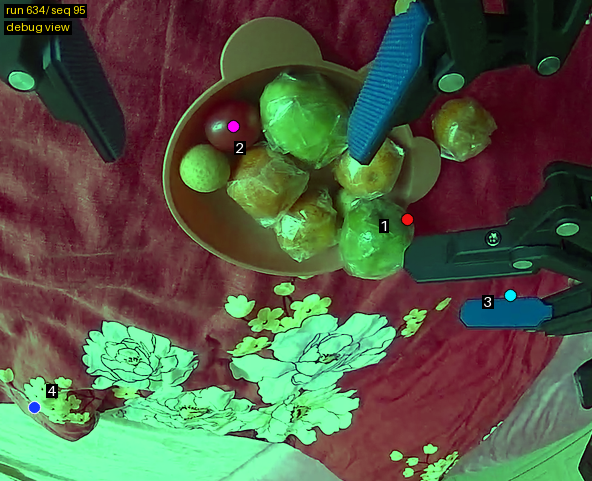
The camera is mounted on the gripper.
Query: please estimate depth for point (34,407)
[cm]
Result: 29.2
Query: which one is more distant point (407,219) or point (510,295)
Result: point (510,295)
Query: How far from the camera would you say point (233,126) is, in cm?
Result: 17.1
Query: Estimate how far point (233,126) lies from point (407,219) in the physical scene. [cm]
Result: 11.5
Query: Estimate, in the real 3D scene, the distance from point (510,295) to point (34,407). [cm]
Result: 55.3
